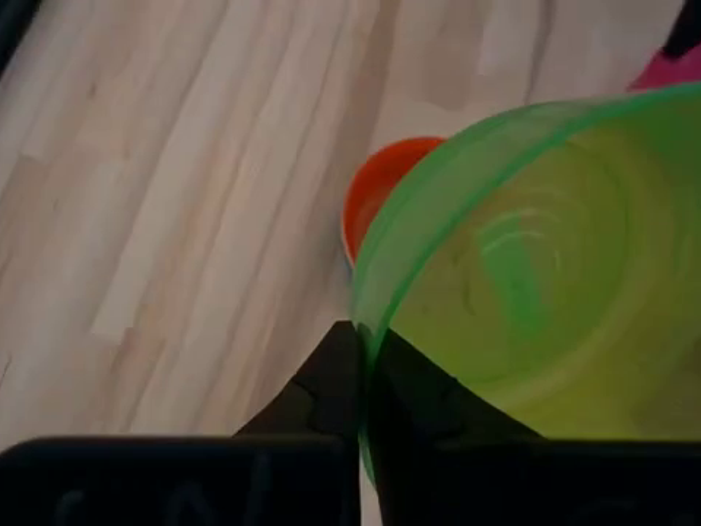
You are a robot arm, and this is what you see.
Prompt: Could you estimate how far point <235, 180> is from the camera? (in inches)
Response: Looks like 14 inches.

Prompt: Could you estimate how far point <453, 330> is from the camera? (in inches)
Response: Looks like 6 inches.

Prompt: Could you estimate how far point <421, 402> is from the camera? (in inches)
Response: Looks like 3 inches.

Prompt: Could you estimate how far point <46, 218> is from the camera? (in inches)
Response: Looks like 13 inches.

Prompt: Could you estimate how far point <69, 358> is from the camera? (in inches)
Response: Looks like 12 inches.

